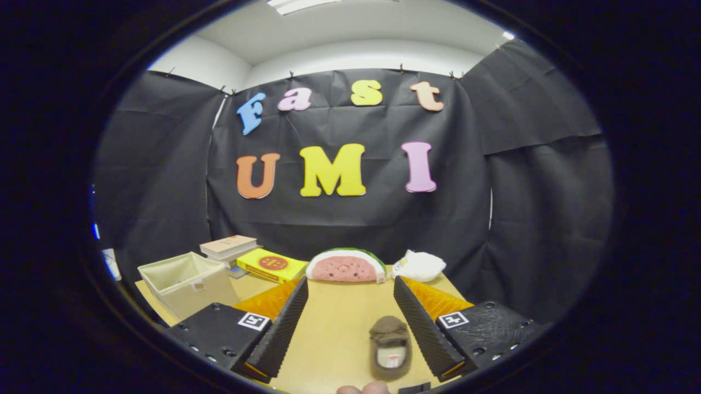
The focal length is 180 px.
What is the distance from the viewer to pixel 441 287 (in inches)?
19.44

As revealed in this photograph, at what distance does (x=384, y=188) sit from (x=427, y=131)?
465 mm

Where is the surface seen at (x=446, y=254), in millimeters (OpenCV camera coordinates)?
(519, 361, 875)

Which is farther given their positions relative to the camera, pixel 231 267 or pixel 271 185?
pixel 271 185

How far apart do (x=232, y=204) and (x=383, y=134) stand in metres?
1.078

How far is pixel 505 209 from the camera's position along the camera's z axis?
0.685 metres

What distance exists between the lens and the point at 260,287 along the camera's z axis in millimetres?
502

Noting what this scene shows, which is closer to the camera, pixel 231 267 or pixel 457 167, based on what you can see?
pixel 231 267

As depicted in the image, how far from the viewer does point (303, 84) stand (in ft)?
3.050

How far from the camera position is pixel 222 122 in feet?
3.018

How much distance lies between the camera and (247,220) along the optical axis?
3.171 feet

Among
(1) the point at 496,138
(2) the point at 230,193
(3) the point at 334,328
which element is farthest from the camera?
(2) the point at 230,193

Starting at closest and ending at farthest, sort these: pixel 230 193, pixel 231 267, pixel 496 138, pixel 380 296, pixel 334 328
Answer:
pixel 334 328
pixel 380 296
pixel 231 267
pixel 496 138
pixel 230 193

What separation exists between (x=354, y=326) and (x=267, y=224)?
0.841 metres

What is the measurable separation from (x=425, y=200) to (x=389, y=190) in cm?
21.2

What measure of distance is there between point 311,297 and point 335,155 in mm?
793

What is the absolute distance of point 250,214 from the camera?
968mm

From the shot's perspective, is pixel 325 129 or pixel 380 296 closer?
pixel 380 296

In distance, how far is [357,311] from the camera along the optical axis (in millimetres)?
408

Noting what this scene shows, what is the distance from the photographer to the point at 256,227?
0.964 meters

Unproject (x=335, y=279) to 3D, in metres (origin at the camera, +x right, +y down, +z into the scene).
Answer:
(-0.077, 0.346, 0.600)

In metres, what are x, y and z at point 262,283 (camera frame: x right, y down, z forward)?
(-0.361, 0.371, 0.534)

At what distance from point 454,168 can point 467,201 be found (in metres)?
0.223
